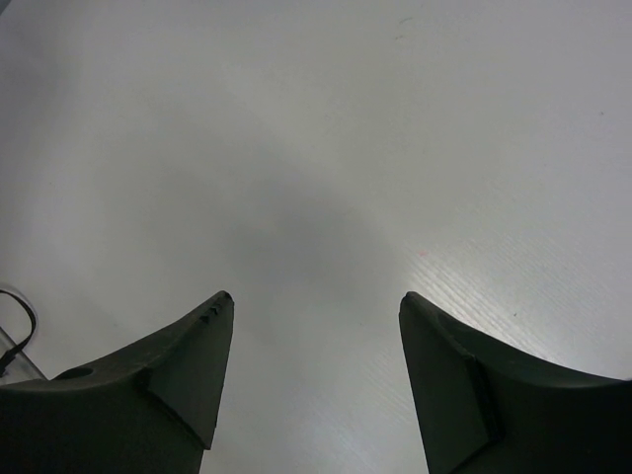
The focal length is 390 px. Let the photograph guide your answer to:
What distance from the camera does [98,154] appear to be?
0.38 meters

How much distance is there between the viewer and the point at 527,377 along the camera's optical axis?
6.5cm

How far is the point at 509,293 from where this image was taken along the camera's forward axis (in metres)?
0.32

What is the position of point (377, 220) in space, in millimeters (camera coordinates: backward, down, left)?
(-335, -16, -49)

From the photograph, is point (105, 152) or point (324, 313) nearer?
point (324, 313)

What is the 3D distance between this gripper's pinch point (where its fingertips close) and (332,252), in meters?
0.19

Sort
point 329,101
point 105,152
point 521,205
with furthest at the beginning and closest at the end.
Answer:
1. point 105,152
2. point 329,101
3. point 521,205

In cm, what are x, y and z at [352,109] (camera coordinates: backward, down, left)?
(-34.4, -11.6, -2.8)

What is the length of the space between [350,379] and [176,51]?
34.7 cm

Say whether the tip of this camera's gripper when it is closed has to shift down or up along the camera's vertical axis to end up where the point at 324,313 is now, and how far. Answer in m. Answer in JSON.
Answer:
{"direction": "down", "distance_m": 0.041}

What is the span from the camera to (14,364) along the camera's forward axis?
38.1 centimetres

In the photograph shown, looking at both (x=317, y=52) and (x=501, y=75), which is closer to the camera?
(x=501, y=75)

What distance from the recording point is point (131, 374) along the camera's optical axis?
0.07 m

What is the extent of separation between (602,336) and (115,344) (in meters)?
0.43

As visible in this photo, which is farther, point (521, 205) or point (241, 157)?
point (241, 157)

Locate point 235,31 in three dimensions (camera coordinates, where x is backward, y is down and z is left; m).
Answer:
(-0.365, -0.197, 0.081)

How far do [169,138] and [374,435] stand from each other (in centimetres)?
32.8

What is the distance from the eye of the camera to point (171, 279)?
363mm

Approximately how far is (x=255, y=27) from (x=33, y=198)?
28.2 centimetres

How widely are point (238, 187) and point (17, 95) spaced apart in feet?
0.87

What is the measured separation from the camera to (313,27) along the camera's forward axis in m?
0.35

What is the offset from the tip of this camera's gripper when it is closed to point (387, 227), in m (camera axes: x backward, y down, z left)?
(-0.185, -0.034, -0.059)

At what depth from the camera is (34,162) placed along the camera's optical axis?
1.291 ft

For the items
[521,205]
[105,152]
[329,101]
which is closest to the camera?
[521,205]

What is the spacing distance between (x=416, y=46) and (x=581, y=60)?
0.13 m

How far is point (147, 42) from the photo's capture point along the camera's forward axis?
37.9cm

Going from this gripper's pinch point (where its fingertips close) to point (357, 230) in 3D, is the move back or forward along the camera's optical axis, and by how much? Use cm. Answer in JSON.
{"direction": "forward", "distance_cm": 18.9}
